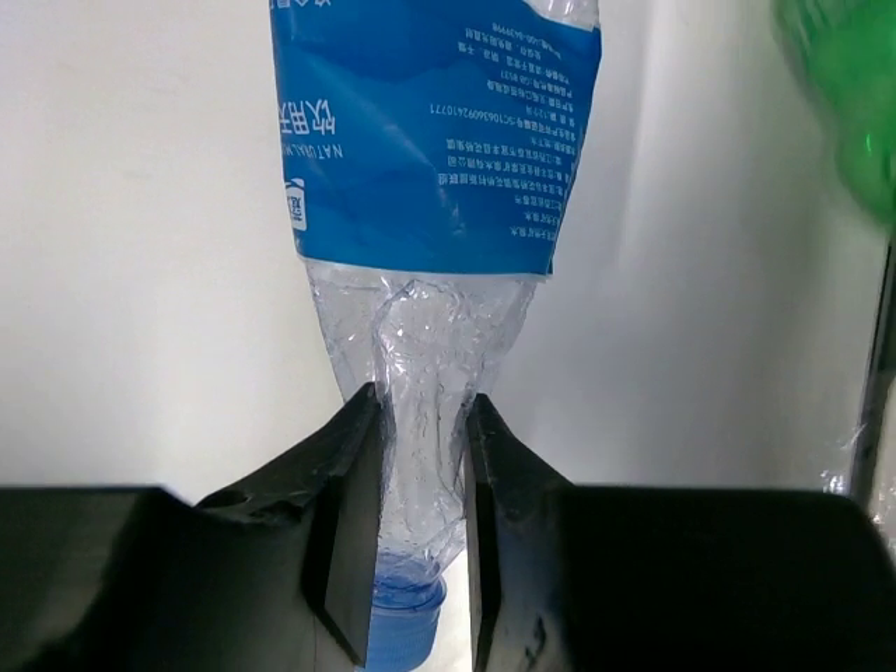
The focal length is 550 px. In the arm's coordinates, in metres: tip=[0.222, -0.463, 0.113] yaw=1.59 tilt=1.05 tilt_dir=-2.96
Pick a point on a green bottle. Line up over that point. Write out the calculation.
Green bottle: at (842, 41)
Going straight down, the gripper lands at: (425, 402)
Error right in the picture ≈ 0.136 m
Error up in the picture ≈ 0.134 m
Picture right, in the arm's axes = (cos(yaw), sin(yaw)) = (cos(1.59), sin(1.59)) = (-0.019, 1.000)
Picture up, in the arm's axes = (-sin(yaw), cos(yaw)) = (-1.000, -0.019)
Move = error right × picture right + error up × picture up = 0.136 × (-0.019, 1.000) + 0.134 × (-1.000, -0.019) = (-0.137, 0.133) m
New position = tip + move = (0.222, -0.463) + (-0.137, 0.133) = (0.085, -0.330) m
Distance to move = √((-0.137)² + 0.133²) = 0.191 m
Lined up already (within 0.02 m)? 0.191 ≥ 0.02, so no
